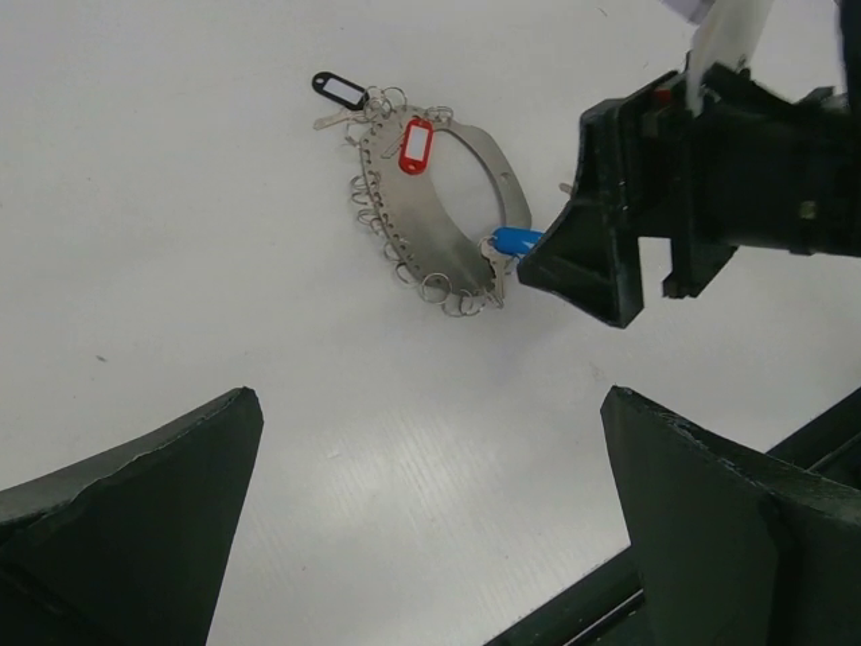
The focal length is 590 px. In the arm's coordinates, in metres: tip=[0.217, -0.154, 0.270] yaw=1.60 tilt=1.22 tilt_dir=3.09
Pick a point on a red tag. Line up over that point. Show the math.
Red tag: pixel (419, 131)
Spot straight below the gripper: (357, 482)
Offset right in the image ≈ 0.033 m
Offset up in the image ≈ 0.273 m
Image right, in the arm's axes = (cos(yaw), sin(yaw)) = (cos(1.60), sin(1.60)) = (-0.029, 1.000)
Image up, in the arm's axes = (-sin(yaw), cos(yaw)) = (-1.000, -0.029)
Move = offset right · image right + offset up · image up = 0.033 · (-0.029, 1.000) + 0.273 · (-1.000, -0.029) = (-0.274, 0.025) m
Goal = tip + move = (0.217, -0.154) + (-0.274, 0.025) = (-0.057, -0.129) m
Length of the move = √((-0.274)² + 0.025²) = 0.275 m
Lined up already (within 0.02 m)? 0.275 ≥ 0.02, so no
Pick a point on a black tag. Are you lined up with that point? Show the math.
Black tag: pixel (331, 86)
Spot straight below the gripper: (357, 482)
Offset right in the image ≈ -0.039 m
Offset up in the image ≈ 0.309 m
Image right, in the arm's axes = (cos(yaw), sin(yaw)) = (cos(1.60), sin(1.60)) = (-0.029, 1.000)
Image up, in the arm's axes = (-sin(yaw), cos(yaw)) = (-1.000, -0.029)
Move = offset right · image right + offset up · image up = -0.039 · (-0.029, 1.000) + 0.309 · (-1.000, -0.029) = (-0.308, -0.048) m
Goal = tip + move = (0.217, -0.154) + (-0.308, -0.048) = (-0.091, -0.202) m
Length of the move = √((-0.308)² + (-0.048)²) = 0.312 m
Lined up (within 0.02 m)? 0.312 ≥ 0.02, so no
